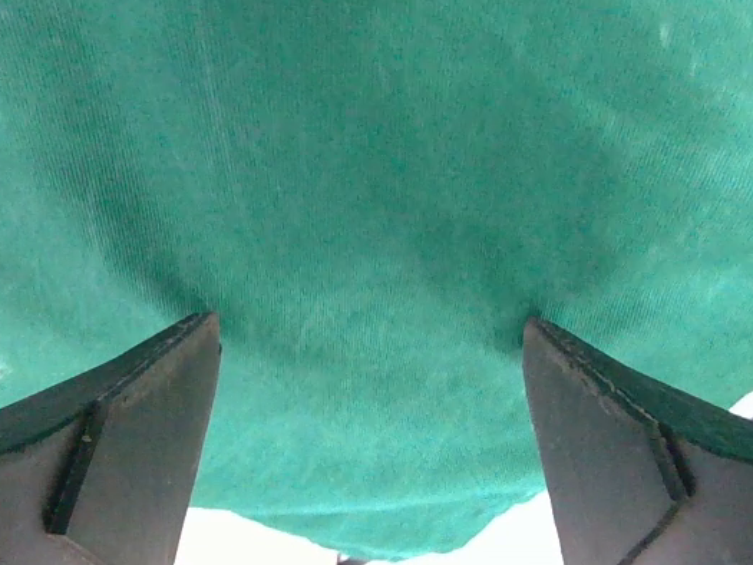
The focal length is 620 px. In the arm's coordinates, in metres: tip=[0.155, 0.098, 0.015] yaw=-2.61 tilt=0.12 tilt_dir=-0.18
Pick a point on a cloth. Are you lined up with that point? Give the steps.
Cloth: pixel (373, 125)
Going straight down, the gripper lands at: (370, 313)
Error right in the picture ≈ 0.001 m
Error up in the picture ≈ 0.054 m
Picture right, in the arm's axes = (cos(yaw), sin(yaw)) = (cos(-2.61), sin(-2.61)) = (-0.862, -0.507)
Picture up, in the arm's axes = (-sin(yaw), cos(yaw)) = (0.507, -0.862)
Move = error right × picture right + error up × picture up = 0.001 × (-0.862, -0.507) + 0.054 × (0.507, -0.862) = (0.027, -0.047) m
Target = tip + move = (0.155, 0.098) + (0.027, -0.047) = (0.182, 0.051) m
Length of the move = √(0.027² + (-0.047)²) = 0.054 m
Lined up (within 0.02 m)? 0.054 ≥ 0.02, so no
